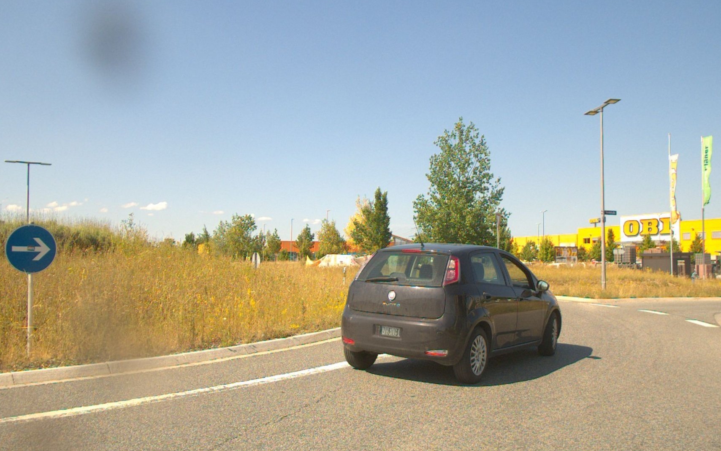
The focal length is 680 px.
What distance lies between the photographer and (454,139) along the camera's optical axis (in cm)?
5002

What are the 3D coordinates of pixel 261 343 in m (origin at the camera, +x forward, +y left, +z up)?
(9.56, 1.38, -1.58)

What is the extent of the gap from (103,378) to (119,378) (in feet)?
0.55

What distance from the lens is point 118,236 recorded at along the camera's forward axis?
17.0m

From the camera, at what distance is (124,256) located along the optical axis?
15.8 meters

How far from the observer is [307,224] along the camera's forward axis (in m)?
78.0

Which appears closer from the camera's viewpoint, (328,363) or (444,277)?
(444,277)

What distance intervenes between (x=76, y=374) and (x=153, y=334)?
3.97 ft

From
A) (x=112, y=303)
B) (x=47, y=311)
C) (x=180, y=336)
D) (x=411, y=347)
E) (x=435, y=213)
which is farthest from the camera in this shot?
(x=435, y=213)

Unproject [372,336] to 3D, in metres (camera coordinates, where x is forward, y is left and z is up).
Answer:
(7.16, -0.13, -1.12)

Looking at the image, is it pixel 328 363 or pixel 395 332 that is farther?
pixel 328 363

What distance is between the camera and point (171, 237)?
68.3 ft

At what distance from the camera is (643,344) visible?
10.6 metres

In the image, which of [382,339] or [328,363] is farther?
[328,363]

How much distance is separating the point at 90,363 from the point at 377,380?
3431mm

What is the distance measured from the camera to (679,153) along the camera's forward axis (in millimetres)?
44417

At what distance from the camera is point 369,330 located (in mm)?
7283

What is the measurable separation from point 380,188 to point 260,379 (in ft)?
163

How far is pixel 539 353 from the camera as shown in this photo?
9.16 metres

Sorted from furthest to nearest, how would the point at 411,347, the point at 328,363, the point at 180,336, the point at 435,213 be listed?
the point at 435,213 → the point at 180,336 → the point at 328,363 → the point at 411,347

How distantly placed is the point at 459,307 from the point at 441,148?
4548cm

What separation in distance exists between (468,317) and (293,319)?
193 inches

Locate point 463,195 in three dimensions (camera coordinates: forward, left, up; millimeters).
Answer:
(47530, -7174, 2017)
